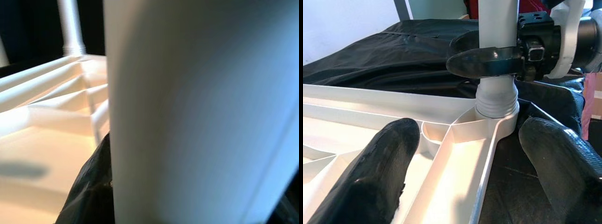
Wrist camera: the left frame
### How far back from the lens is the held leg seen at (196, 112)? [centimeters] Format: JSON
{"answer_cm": 5.9}

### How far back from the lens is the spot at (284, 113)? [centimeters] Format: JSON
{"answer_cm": 6.2}

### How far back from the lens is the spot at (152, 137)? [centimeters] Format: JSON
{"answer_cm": 6.6}

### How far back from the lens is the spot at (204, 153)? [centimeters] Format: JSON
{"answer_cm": 6.3}

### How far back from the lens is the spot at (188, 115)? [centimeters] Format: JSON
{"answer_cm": 6.0}

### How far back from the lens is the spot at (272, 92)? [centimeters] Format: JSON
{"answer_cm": 5.8}

